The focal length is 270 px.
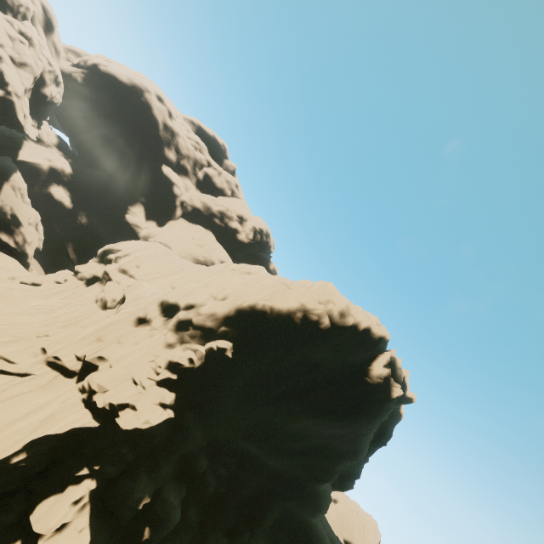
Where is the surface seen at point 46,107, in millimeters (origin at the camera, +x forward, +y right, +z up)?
(55719, -46229, 33692)

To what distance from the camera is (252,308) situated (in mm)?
21141

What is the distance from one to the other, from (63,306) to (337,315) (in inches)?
1074

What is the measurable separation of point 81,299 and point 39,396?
17805 millimetres

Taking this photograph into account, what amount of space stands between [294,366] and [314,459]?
30.3 feet

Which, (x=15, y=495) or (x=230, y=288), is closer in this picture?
(x=15, y=495)

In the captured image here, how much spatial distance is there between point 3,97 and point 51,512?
197 ft

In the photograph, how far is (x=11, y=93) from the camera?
44.8 m

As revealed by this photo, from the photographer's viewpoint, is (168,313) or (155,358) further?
(168,313)

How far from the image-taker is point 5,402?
46.1 ft

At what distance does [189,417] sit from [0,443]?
1000 centimetres

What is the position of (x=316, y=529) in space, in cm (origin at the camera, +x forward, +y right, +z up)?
(2872, 471, -2724)

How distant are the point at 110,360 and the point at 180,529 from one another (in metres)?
12.8

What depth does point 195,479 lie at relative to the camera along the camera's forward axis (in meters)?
20.5

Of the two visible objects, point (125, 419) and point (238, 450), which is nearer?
point (125, 419)

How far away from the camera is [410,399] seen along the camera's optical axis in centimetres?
3098

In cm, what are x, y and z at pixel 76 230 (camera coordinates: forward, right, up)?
(7456, -5371, 1130)

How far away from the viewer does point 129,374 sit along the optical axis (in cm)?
1880

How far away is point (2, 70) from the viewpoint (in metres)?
44.9

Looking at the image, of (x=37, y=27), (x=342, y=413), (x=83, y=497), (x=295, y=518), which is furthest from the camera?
(x=37, y=27)

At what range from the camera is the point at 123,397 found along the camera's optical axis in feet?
56.1

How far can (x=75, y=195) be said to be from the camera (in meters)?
76.5

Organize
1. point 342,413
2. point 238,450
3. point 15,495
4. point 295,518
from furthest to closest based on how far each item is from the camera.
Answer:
point 295,518
point 238,450
point 342,413
point 15,495
